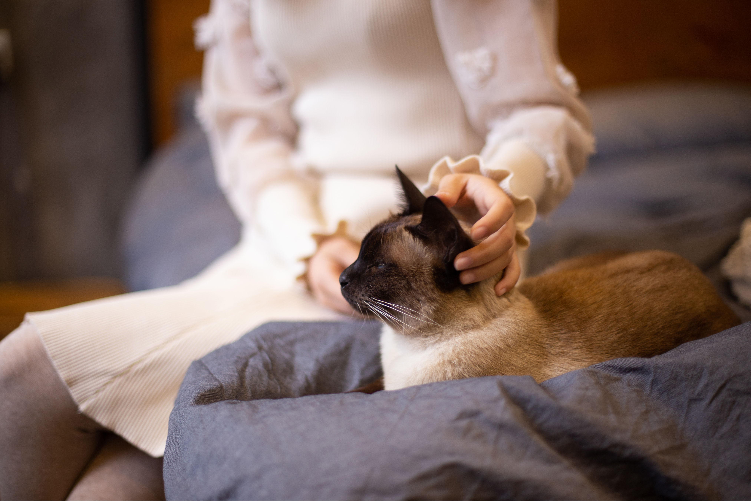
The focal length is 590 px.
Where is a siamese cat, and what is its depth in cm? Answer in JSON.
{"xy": [526, 312], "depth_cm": 50.6}
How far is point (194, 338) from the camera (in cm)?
56.3
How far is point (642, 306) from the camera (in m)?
0.508
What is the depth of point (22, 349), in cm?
51.1
